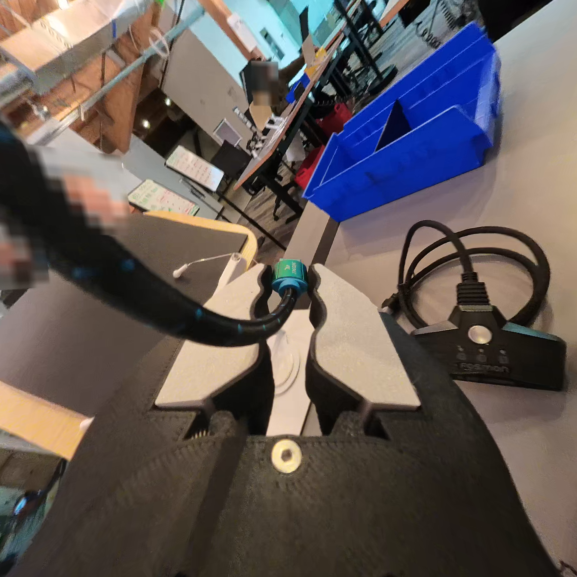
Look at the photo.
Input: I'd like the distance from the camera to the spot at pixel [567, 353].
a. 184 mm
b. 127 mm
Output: a
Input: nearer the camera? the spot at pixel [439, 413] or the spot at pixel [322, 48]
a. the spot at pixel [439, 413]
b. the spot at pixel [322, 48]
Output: a
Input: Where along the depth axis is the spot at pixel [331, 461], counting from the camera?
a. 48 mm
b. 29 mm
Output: a
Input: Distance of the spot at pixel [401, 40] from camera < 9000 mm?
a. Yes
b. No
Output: a
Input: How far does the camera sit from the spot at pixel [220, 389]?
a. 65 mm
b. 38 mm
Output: a
